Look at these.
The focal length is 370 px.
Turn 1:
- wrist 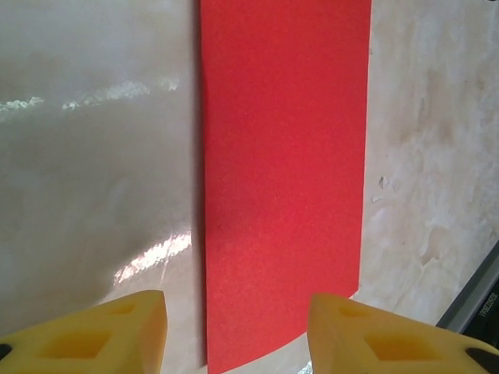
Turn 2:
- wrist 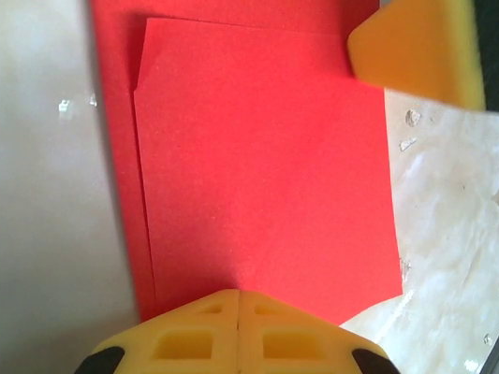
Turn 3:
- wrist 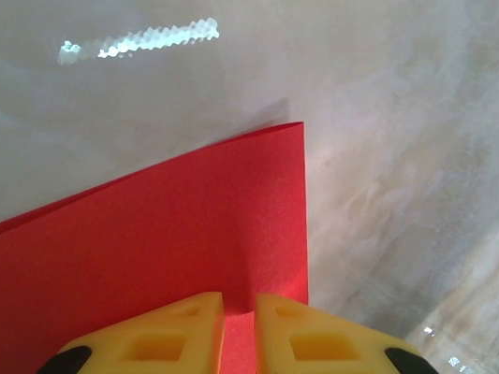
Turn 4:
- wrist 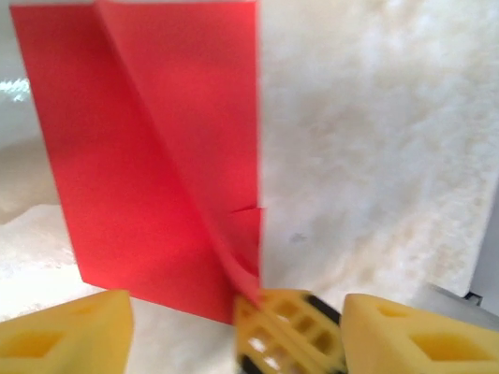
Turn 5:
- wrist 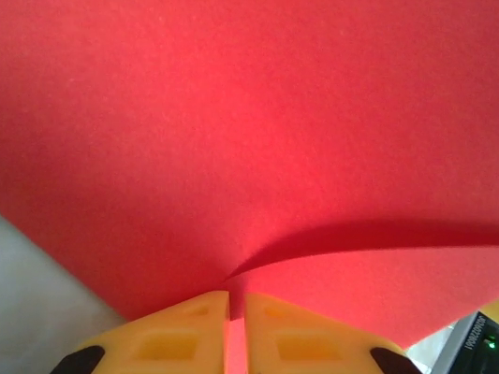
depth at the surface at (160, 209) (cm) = 7.9
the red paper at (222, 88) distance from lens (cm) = 7.6
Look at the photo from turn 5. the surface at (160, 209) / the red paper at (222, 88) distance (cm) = 2.9
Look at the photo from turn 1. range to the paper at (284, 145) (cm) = 14.0
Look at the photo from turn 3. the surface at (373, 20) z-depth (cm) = 9.2
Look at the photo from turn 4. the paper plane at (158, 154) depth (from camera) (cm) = 14.9
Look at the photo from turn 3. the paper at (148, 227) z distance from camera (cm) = 7.4
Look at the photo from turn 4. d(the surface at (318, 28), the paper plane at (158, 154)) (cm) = 11.1
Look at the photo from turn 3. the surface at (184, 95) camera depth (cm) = 6.8
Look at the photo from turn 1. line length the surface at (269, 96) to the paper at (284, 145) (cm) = 2.0
